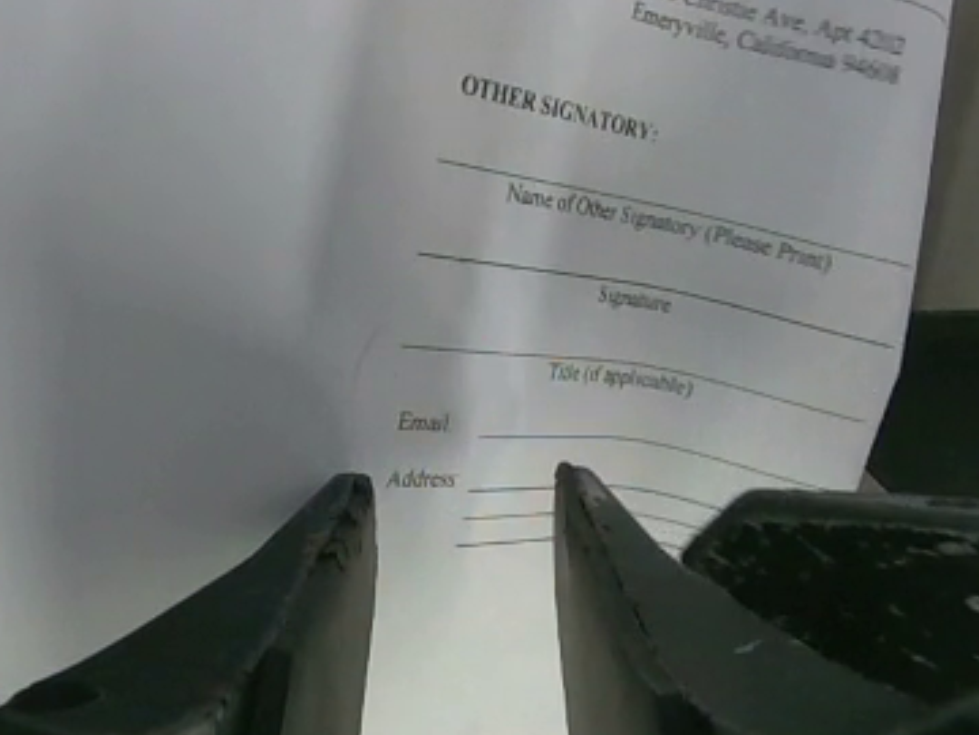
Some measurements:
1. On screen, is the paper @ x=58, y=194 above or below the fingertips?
In the picture, the paper @ x=58, y=194 is above the fingertips.
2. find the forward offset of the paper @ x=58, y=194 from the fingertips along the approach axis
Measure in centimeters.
The paper @ x=58, y=194: 0.8 cm.
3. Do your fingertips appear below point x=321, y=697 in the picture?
Nope.
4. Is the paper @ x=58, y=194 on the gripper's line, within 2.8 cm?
nope
